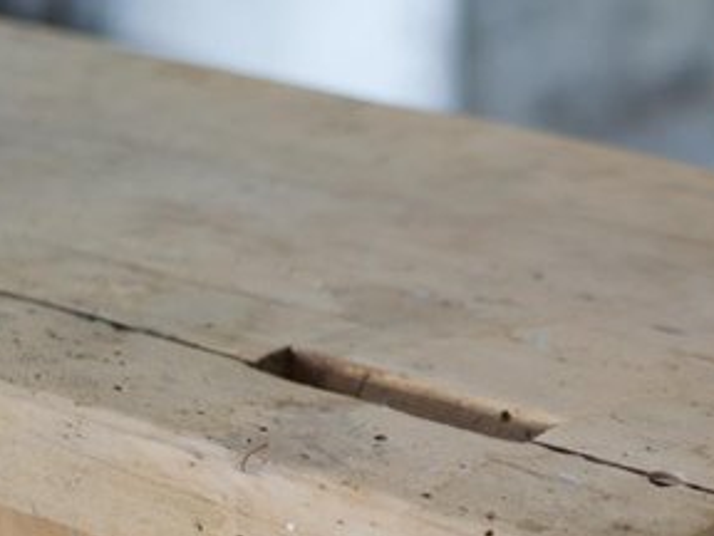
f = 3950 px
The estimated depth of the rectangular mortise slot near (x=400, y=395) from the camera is 2.08 metres.
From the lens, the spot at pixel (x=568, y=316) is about 2.19 metres away.
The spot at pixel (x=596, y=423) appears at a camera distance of 2.01 metres.
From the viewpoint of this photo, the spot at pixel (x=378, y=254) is 2.29 metres away.
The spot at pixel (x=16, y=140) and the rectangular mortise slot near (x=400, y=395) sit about 0.53 metres from each other.
